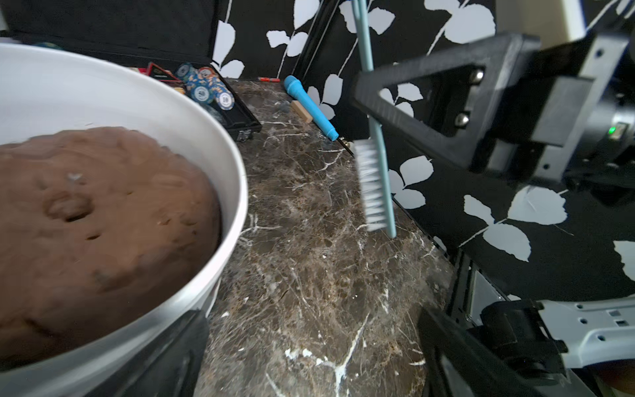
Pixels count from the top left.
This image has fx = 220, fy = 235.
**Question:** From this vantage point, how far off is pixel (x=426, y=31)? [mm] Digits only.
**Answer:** 561

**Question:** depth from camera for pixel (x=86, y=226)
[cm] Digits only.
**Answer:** 14.8

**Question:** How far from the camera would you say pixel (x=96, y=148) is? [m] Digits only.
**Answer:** 0.189

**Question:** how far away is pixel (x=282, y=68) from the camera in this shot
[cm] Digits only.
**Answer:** 73.8

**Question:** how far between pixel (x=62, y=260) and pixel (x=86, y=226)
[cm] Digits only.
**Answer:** 2.5

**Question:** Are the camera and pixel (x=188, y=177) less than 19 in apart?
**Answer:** yes

